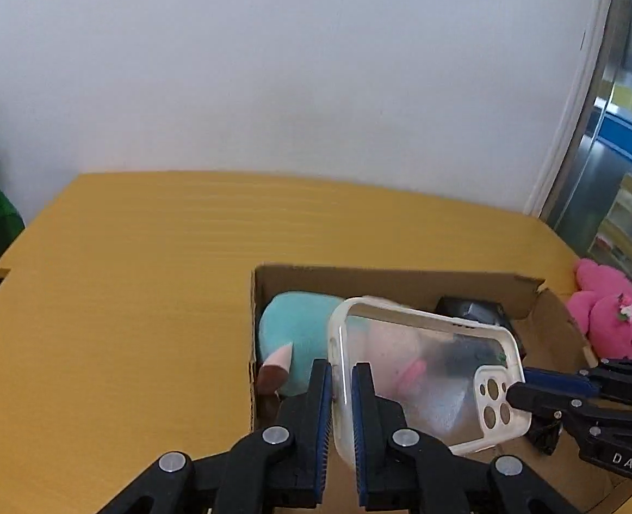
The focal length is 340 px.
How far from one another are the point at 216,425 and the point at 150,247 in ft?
1.05

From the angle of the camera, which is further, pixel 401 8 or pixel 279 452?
pixel 401 8

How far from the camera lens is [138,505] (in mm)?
49

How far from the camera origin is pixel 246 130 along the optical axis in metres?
0.72

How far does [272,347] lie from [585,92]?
1104mm

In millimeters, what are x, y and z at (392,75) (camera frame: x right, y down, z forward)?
(167, -418, 673)

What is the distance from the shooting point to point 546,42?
0.60 m

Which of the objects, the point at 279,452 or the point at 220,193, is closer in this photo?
the point at 279,452

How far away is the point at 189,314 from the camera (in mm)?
392

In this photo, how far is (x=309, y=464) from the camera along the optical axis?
7.0cm

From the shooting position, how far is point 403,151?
79.0 centimetres

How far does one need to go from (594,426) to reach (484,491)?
0.334ft

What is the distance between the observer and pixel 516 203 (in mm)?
918

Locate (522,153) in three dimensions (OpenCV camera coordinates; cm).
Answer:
(59.6, -31.6, 81.4)

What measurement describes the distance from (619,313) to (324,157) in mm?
703

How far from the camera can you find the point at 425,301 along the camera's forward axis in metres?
0.43

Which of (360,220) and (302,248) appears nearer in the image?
(302,248)

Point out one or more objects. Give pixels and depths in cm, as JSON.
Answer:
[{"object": "yellow table", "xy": [122, 285], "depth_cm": 41.3}, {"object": "open cardboard box", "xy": [394, 279], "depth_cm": 40.2}]
